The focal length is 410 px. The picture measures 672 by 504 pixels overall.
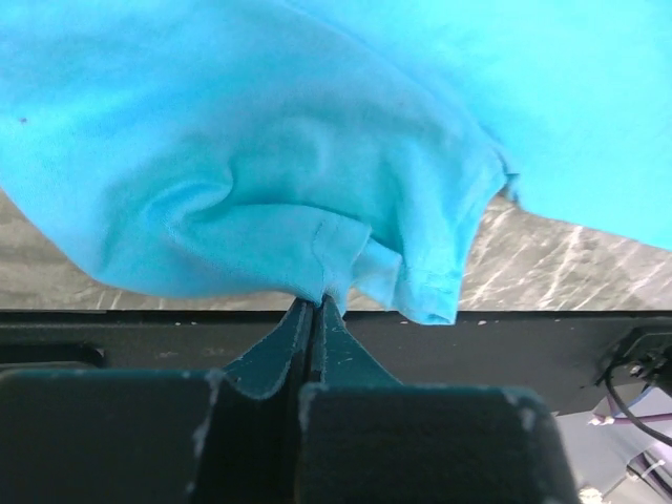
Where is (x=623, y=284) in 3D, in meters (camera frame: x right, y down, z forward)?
(0.221, 0.022, 0.311)

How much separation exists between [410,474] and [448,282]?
0.174 m

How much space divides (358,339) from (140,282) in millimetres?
118

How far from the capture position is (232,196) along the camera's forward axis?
5.94 inches

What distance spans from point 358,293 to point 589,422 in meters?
0.407

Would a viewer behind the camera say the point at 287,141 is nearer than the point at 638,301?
Yes

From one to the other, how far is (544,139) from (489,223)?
0.156 ft

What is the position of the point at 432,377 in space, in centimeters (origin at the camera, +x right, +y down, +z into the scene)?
(6.6, 8.3, 27.6)

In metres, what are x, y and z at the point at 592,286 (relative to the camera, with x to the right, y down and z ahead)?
(0.187, 0.023, 0.295)

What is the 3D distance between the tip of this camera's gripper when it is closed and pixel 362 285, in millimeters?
41

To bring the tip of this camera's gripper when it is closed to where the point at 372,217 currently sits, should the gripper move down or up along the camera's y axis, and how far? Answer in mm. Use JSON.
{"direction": "up", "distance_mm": 33}

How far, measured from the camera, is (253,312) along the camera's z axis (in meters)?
0.192

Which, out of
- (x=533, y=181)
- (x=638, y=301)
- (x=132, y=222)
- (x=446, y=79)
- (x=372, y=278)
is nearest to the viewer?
(x=132, y=222)

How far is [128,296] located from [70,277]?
0.021 m

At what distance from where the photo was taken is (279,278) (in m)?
0.158

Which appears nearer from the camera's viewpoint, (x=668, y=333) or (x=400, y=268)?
(x=400, y=268)

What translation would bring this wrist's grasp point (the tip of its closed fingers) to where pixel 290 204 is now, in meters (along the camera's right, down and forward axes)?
(-0.011, -0.037, 0.011)

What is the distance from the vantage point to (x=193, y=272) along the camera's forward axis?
0.155 m

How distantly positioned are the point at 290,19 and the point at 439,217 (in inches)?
3.93

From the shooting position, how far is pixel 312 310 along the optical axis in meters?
0.125

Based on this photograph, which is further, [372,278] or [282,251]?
[372,278]

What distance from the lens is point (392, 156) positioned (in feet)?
0.542

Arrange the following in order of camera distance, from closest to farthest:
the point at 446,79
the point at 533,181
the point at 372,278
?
the point at 446,79 → the point at 372,278 → the point at 533,181

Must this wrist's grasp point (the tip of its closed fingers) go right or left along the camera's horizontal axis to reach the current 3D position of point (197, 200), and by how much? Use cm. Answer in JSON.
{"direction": "left", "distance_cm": 4.1}

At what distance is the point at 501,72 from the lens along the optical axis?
0.168m

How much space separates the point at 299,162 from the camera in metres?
0.154

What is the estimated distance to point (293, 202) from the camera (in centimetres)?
16.1
